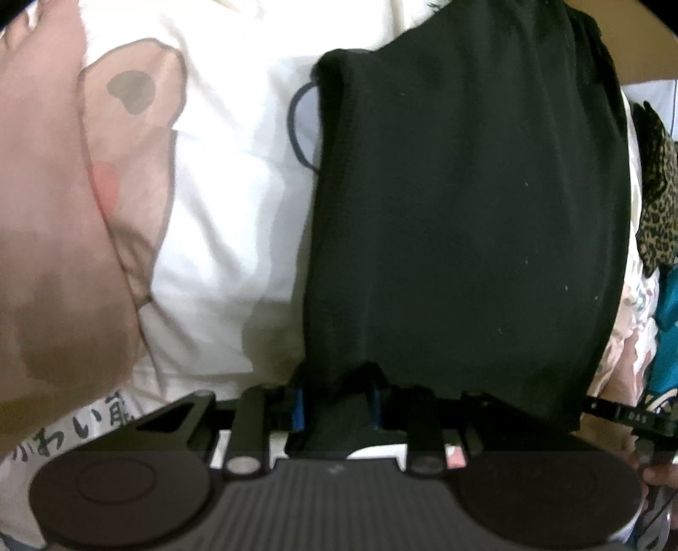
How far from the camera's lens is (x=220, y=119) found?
122 millimetres

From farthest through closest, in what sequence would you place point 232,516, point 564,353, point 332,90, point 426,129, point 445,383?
point 564,353 > point 445,383 > point 426,129 > point 332,90 > point 232,516

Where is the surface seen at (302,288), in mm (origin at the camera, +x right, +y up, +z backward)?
(-17, 5, -141)

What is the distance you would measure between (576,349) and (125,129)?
37.0 centimetres

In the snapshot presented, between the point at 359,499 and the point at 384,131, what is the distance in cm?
14.8

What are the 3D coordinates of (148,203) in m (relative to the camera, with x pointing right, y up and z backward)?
(-0.084, 0.043, -0.113)

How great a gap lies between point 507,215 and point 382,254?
9.4 cm

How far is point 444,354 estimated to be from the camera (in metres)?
0.18

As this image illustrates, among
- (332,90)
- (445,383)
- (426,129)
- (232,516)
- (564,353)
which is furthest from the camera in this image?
(564,353)

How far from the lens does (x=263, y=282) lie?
5.34 inches

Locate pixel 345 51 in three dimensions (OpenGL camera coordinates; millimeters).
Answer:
(3, 123, -118)

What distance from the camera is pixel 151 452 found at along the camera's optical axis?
0.06 meters

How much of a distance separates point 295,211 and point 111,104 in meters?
0.11

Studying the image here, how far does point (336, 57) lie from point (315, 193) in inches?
2.83

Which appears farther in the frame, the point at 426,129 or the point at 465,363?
the point at 465,363

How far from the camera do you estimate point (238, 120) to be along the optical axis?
0.12 metres

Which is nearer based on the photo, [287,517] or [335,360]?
[287,517]

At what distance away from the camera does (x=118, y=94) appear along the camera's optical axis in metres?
0.10

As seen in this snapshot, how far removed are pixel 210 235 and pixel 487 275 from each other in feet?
0.51

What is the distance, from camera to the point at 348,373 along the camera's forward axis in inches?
5.58

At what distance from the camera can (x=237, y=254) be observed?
13.1cm

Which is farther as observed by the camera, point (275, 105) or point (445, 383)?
point (445, 383)

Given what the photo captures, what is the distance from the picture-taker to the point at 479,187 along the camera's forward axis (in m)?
0.16
